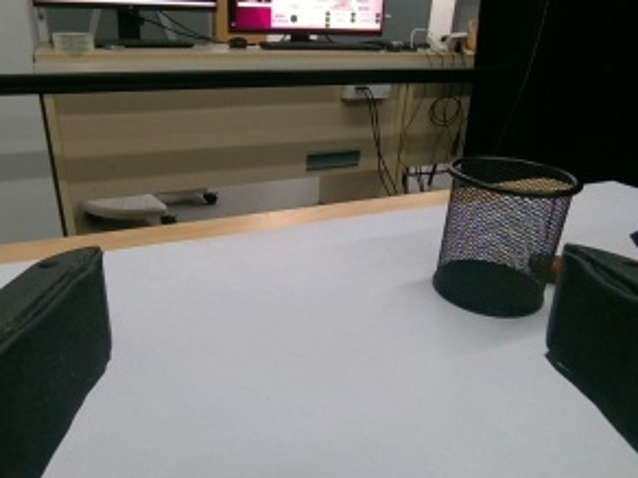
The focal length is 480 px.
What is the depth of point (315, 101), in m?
1.565
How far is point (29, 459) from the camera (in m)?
0.064
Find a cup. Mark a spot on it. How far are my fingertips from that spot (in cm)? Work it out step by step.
Where the fingertips would meet: at (317, 266), depth ≈ 11.4 cm
Cup: at (512, 197), depth ≈ 30.6 cm
Forward = object depth − fingertip depth = 30.6 − 11.4 = 19.2 cm
Right of the fingertips ≈ 14.3 cm
Down from the fingertips ≈ -3.2 cm
Straight-line distance = √(forward² + right² + down²) = √(19.2² + 14.3² + (-3.2)²) = 24.2 cm
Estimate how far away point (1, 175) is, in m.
1.282
